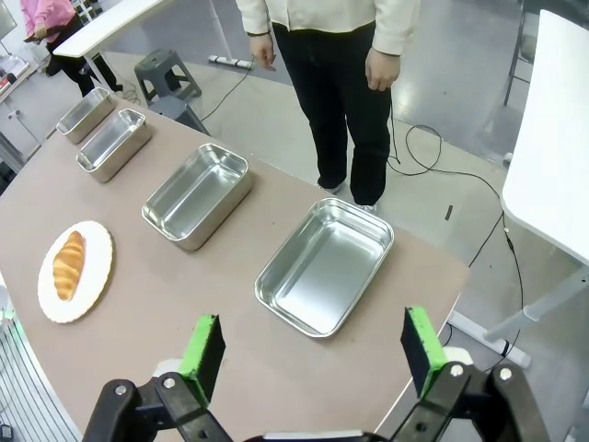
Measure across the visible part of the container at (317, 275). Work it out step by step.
Actual span: about 13.1 cm
Opposite edges: (288, 238), (363, 291)
Apparent span = sqrt((363 - 288)^2 + (291 - 238)^2) = 92 px
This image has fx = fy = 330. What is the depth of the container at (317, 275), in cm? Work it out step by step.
Depth = focal length * actual span / apparent span = 330 * 13.1 / 92 = 47.0 cm
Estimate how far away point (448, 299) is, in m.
0.429
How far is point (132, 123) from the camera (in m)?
0.744
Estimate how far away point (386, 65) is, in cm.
75.5
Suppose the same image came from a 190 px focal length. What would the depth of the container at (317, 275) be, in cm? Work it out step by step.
Depth = focal length * actual span / apparent span = 190 * 13.1 / 92 = 27.1 cm
